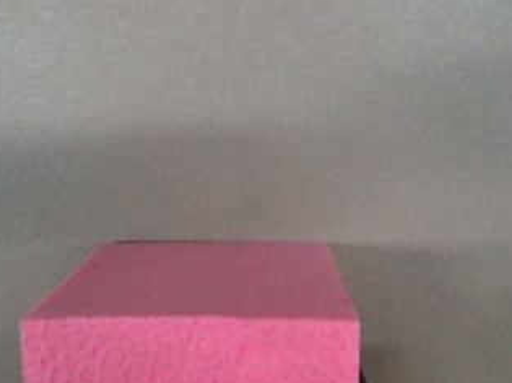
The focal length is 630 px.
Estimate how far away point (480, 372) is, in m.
0.164
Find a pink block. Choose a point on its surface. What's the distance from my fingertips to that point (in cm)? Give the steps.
Where the fingertips would meet: at (211, 361), depth ≈ 16.4 cm
Pink block: at (192, 369), depth ≈ 10.7 cm
Ahead = object depth − fingertip depth = 10.7 − 16.4 = -5.7 cm
Right of the fingertips ≈ 0.1 cm
Down from the fingertips ≈ -1.9 cm
Distance = √(ahead² + right² + down²) = √((-5.7)² + 0.1² + (-1.9)²) = 6.0 cm
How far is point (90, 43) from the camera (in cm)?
16.3
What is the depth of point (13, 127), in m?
0.167
